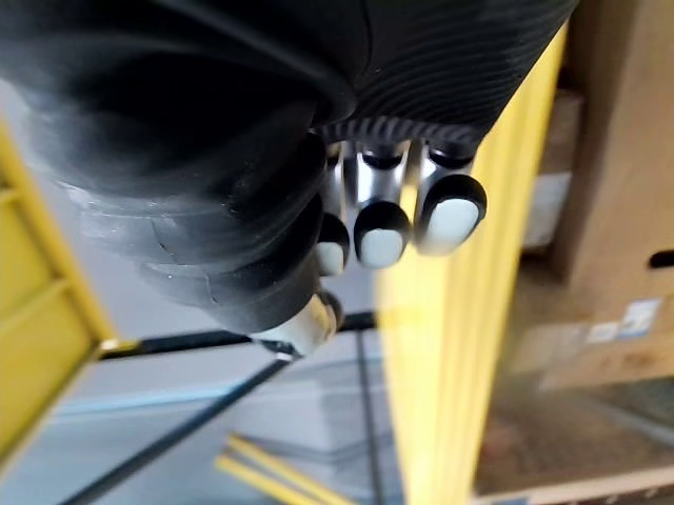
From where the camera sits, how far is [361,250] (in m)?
0.129

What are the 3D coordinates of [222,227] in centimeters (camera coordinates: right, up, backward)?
(-2.0, 0.7, -6.1)

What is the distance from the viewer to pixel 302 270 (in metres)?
0.089

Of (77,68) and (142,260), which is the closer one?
(77,68)

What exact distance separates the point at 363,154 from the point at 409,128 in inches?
1.22

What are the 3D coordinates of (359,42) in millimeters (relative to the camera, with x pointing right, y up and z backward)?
(5, 40, -57)

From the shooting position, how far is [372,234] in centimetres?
12.2

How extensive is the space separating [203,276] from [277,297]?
0.82 inches

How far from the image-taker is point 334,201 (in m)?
0.130

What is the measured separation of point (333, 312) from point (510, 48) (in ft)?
0.311

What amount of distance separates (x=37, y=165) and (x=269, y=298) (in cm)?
5.2

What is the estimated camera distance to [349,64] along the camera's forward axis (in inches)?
2.27

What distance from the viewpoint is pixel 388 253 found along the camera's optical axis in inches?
5.01

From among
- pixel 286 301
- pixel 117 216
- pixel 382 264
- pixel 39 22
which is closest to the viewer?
pixel 39 22

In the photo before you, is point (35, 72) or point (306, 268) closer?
point (35, 72)

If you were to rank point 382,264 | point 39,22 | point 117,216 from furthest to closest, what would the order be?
point 382,264
point 117,216
point 39,22

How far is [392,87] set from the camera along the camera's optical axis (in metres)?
0.074

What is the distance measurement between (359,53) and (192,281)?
2.29 inches

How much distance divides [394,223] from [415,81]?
0.180 feet

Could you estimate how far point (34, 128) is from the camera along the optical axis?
43mm

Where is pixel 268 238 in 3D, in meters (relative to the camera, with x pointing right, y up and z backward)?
(-0.013, 0.006, -0.068)

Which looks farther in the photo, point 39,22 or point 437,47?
point 437,47

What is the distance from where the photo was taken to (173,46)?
4.0 cm
